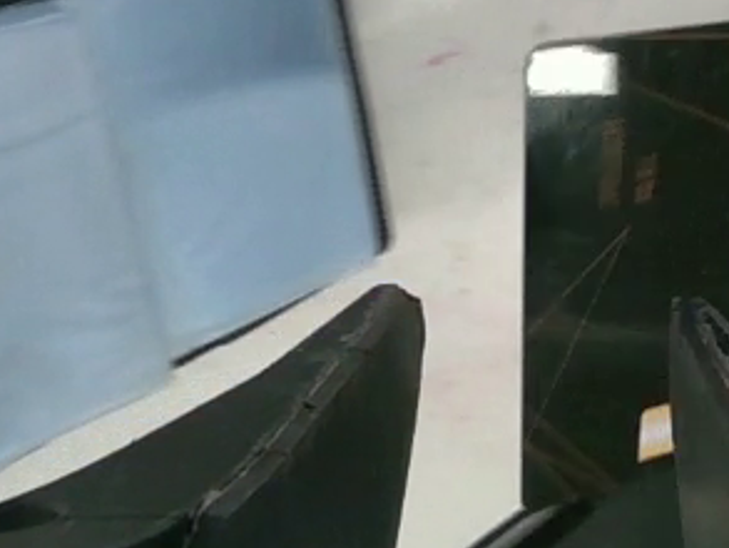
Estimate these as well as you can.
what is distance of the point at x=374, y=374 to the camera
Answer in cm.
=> 12.1
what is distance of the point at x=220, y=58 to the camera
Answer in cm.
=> 25.6
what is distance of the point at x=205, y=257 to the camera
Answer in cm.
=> 27.5
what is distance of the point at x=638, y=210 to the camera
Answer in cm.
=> 16.7
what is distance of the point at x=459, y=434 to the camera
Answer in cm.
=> 38.3
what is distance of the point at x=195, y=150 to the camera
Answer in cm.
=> 26.2
